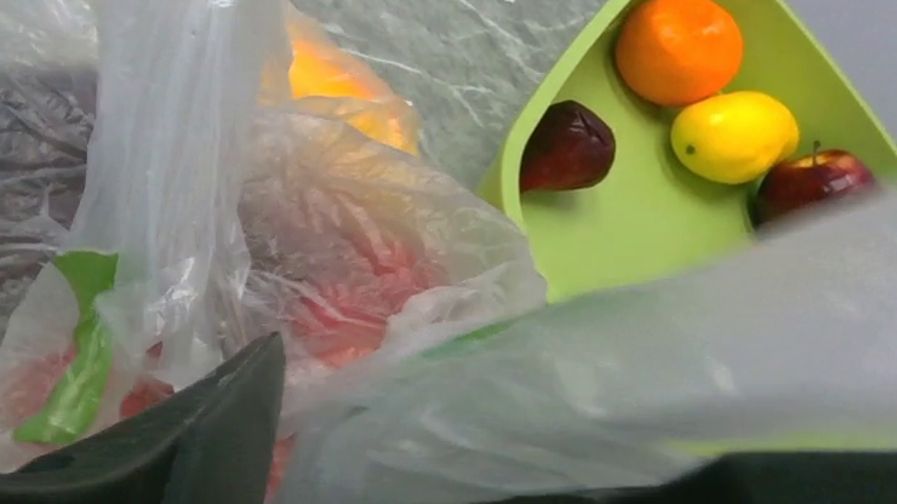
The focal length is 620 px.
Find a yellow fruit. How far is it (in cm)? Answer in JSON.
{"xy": [736, 136], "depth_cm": 40.3}
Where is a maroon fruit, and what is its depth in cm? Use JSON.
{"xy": [569, 146], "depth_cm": 32.9}
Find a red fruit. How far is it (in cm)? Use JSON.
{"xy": [812, 183], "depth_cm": 42.0}
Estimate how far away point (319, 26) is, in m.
0.330
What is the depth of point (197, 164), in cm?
13.8
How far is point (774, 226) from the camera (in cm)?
43.8
